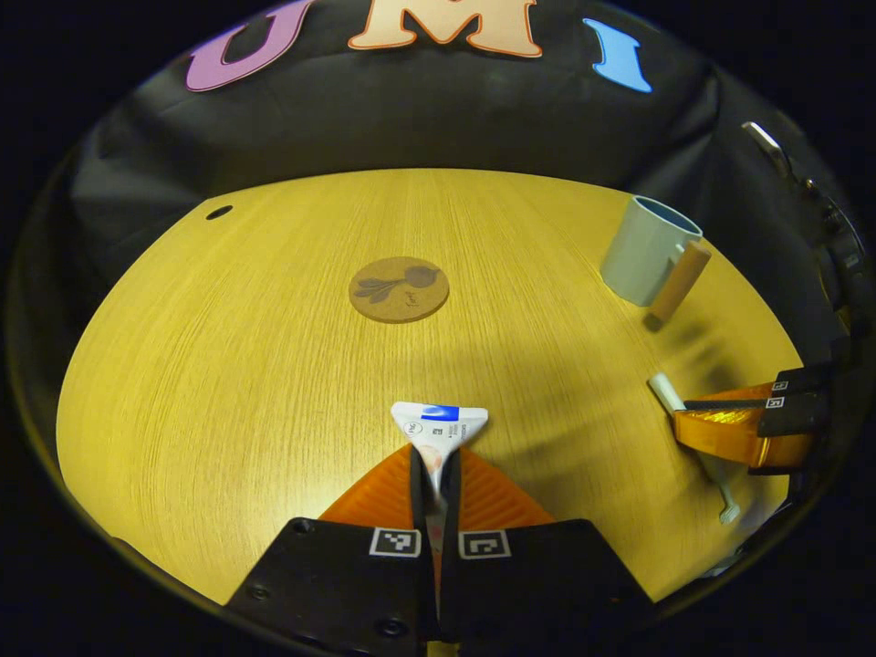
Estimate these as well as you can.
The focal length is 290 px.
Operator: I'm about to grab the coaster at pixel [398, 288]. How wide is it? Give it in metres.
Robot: 0.086 metres.
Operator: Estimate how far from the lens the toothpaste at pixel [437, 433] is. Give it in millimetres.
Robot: 138 millimetres.
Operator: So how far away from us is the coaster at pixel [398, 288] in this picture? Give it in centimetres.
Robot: 24.3 centimetres.
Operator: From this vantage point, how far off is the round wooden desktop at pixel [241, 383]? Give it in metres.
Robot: 0.176 metres.
